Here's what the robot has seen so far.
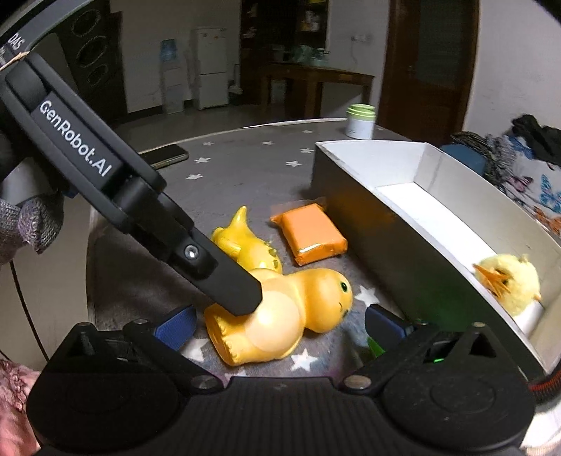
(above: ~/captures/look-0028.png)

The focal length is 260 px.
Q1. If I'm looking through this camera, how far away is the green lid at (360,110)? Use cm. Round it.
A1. approx. 48cm

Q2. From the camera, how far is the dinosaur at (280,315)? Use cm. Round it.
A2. approx. 13cm

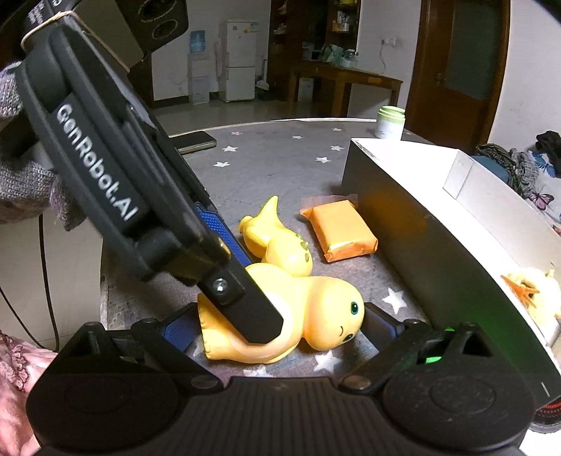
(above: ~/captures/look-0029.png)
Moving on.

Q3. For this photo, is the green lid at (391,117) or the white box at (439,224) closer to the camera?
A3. the white box

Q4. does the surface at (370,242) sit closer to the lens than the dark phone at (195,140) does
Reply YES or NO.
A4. YES

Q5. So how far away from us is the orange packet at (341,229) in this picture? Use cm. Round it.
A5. approx. 21cm

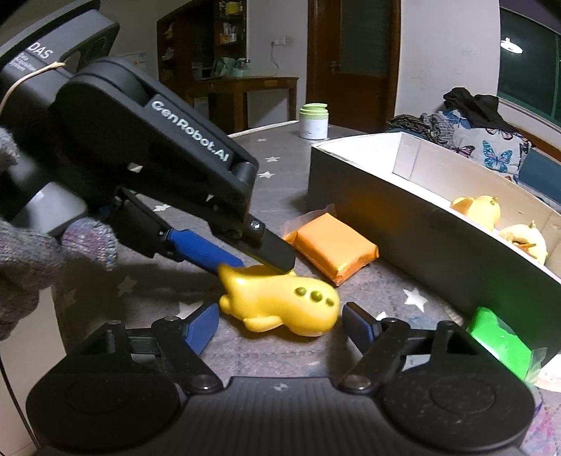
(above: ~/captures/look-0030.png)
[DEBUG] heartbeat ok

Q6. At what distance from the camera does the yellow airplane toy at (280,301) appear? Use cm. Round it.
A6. approx. 14cm

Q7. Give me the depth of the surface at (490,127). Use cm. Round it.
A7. approx. 104cm

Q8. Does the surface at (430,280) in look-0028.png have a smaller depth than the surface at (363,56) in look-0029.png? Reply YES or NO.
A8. YES

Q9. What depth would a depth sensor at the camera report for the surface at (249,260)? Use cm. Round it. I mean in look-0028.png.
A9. approx. 17cm

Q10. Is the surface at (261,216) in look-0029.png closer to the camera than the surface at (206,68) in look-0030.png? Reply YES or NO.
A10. YES

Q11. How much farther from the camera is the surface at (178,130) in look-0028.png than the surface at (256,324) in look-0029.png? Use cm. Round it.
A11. 268cm

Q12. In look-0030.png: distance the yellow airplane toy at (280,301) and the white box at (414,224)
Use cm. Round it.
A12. approx. 11cm

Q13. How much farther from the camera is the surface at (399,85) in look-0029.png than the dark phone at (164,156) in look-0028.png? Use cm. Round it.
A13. 149cm

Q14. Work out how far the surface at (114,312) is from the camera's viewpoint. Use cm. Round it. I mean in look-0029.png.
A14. approx. 16cm

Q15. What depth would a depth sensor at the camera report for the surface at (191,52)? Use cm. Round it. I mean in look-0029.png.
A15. approx. 301cm

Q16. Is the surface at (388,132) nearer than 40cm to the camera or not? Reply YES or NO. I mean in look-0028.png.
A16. NO

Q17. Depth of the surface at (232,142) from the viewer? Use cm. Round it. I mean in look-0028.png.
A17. approx. 46cm

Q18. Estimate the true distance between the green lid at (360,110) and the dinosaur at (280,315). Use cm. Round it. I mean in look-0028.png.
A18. approx. 50cm

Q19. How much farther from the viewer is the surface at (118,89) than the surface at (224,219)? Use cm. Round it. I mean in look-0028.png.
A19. approx. 266cm

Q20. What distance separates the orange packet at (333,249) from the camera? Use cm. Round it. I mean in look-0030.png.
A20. approx. 19cm

